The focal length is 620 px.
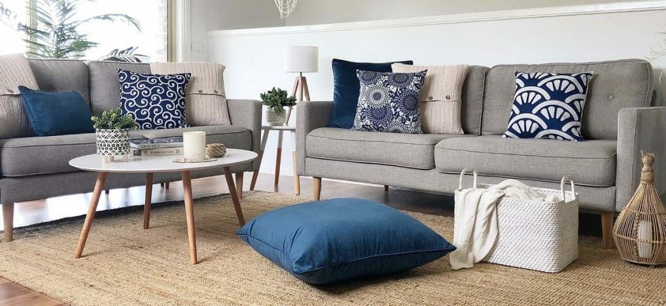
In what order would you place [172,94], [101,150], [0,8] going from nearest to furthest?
1. [101,150]
2. [172,94]
3. [0,8]

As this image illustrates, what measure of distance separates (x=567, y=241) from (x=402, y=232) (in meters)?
0.70

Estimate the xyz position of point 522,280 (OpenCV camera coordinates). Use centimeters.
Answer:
(71, 48, 233)

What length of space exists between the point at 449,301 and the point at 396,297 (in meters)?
0.18

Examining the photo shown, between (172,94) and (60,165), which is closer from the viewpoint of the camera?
(60,165)

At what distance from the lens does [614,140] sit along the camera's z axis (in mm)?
3281

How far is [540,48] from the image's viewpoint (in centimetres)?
405

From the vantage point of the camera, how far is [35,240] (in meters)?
2.89

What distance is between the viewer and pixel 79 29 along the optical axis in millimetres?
5070

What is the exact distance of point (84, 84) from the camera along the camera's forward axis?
3.80 meters

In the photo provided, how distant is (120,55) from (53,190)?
8.28 feet

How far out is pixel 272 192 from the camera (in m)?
4.29

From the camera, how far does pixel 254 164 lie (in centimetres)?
405

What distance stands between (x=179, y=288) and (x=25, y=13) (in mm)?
3515

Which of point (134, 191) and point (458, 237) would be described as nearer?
point (458, 237)

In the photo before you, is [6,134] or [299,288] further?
[6,134]

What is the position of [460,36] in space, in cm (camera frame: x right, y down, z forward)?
(89, -82, 438)

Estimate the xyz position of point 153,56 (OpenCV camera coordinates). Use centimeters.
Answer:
(-161, -86, 557)

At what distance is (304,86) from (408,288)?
9.57 feet

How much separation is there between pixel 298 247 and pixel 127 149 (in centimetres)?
100

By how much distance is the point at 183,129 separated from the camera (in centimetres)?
376

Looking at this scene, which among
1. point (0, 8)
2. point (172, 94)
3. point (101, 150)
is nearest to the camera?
point (101, 150)

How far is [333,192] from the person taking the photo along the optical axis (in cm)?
440
